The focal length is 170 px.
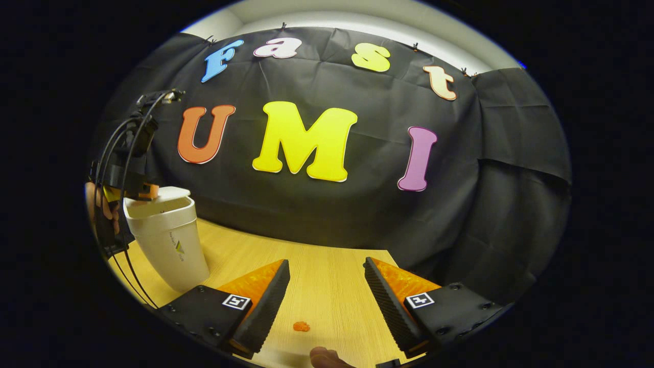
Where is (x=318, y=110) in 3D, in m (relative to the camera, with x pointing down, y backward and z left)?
(-0.299, -0.495, 0.033)

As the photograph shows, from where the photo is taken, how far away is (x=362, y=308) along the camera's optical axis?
27.6 cm

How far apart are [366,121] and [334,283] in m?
0.572

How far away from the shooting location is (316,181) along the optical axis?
0.533 meters

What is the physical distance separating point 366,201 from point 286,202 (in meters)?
0.275

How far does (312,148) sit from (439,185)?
542 mm

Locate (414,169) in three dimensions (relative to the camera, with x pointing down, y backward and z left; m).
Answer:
(-0.080, -0.553, -0.328)

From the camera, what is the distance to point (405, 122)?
51.9 cm

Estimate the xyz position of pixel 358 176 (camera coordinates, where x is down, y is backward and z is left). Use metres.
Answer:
(-0.048, -0.542, -0.105)

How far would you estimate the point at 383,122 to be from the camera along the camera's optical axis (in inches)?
20.41

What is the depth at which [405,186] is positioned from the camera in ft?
1.854

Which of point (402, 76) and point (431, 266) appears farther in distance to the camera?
point (431, 266)

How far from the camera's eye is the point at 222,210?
529 millimetres

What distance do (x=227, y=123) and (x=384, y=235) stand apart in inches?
30.67

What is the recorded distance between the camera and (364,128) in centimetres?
51.6

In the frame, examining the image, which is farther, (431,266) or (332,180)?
(431,266)

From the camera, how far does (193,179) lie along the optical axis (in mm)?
496

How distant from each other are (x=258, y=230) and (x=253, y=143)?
1.155 feet

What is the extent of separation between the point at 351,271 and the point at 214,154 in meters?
0.641

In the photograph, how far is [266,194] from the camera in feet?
1.728
